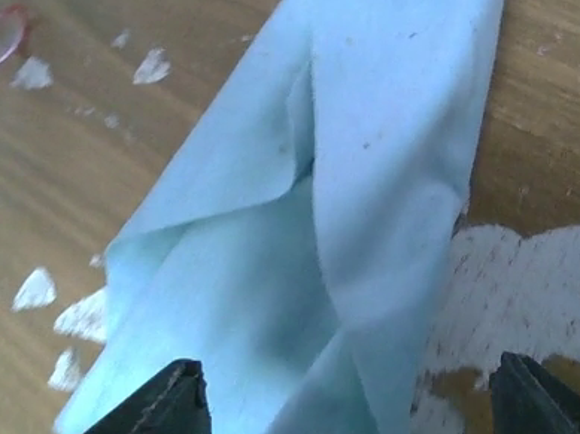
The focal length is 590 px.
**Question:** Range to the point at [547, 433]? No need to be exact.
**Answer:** 3 in

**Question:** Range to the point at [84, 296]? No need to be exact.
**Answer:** 5 in

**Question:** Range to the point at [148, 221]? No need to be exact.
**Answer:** 5 in

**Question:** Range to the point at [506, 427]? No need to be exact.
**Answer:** 3 in

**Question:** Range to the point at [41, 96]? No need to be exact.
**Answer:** 6 in

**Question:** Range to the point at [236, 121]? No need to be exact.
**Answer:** 4 in

